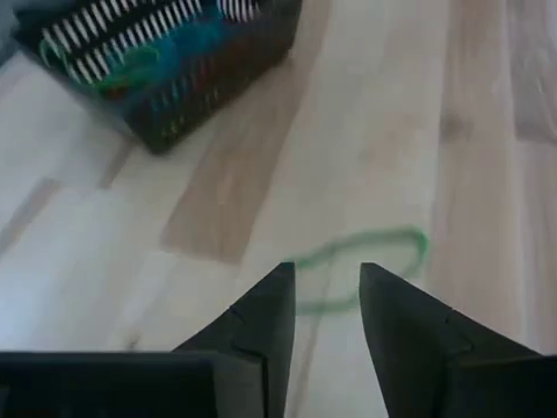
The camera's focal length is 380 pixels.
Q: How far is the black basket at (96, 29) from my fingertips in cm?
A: approx. 21.7 centimeters
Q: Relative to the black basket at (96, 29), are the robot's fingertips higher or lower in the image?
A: lower
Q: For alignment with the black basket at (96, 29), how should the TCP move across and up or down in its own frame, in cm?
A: 13.1 centimeters left / 8.0 centimeters up
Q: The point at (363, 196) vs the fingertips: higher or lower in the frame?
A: higher
